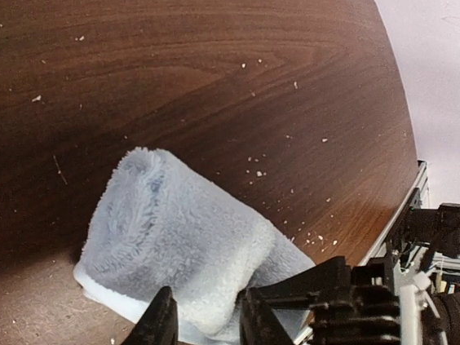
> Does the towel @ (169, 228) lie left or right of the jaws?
The answer is left.
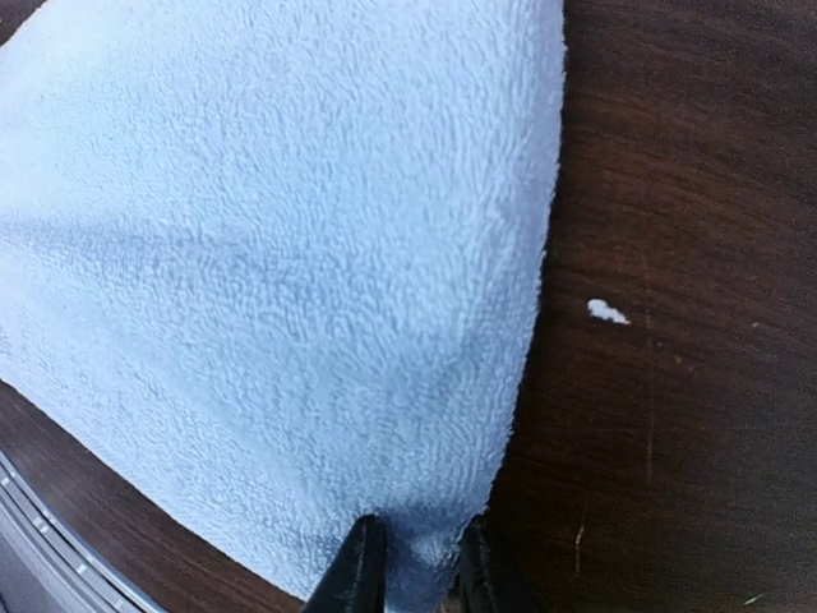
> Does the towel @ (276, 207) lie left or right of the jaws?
The answer is left.
